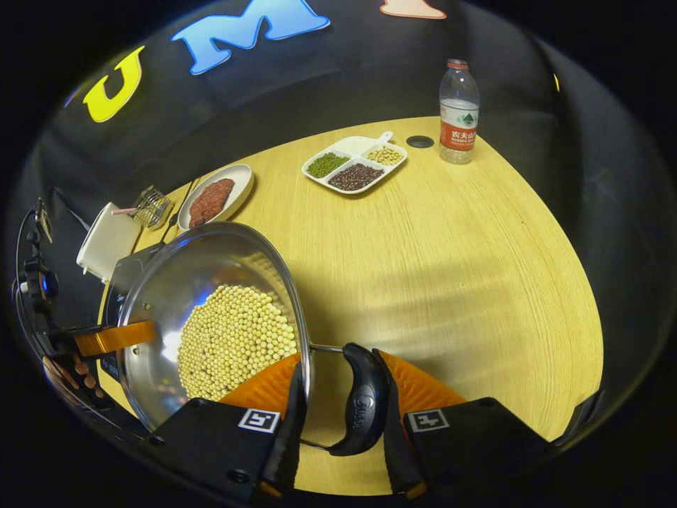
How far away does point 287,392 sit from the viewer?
8.8 cm

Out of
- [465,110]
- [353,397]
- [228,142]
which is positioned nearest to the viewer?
[353,397]

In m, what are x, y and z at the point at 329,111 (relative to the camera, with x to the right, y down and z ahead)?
(-0.024, -0.412, 0.470)

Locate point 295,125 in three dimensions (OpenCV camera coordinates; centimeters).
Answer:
(-11.4, -38.5, 50.5)

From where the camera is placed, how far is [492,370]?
0.159 meters

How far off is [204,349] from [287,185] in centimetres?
35.4

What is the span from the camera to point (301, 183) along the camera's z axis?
16.06 inches

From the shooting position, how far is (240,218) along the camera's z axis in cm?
40.5

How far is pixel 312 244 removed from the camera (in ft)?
1.037

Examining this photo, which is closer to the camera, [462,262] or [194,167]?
[462,262]

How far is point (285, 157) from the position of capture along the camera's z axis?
0.495 m

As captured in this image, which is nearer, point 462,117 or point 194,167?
point 462,117

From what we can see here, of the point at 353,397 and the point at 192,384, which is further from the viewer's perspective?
the point at 192,384

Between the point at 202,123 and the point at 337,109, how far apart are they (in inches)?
14.96

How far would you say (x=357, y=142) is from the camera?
418 mm

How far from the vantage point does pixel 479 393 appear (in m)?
0.149

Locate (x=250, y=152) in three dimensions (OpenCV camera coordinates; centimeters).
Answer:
(-25.7, -33.7, 56.7)

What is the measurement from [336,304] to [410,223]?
153 millimetres

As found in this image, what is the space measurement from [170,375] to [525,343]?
16.51 inches

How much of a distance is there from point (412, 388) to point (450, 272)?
17.9 centimetres

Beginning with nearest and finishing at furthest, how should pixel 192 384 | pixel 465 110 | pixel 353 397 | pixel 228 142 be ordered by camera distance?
pixel 353 397 < pixel 192 384 < pixel 465 110 < pixel 228 142

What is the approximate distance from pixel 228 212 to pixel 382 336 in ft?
1.188

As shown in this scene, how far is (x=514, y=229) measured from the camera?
9.22 inches
